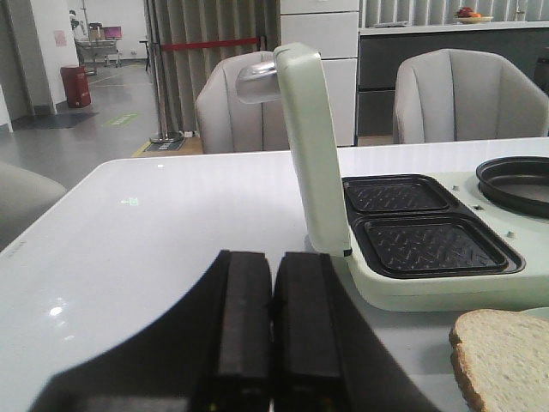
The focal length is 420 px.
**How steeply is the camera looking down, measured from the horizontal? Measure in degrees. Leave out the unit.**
24

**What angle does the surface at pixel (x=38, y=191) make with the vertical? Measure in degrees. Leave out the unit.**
35

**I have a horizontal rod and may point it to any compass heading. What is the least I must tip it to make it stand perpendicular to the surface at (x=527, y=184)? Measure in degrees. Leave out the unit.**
85

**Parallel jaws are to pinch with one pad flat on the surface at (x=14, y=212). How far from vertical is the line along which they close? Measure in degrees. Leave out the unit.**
66

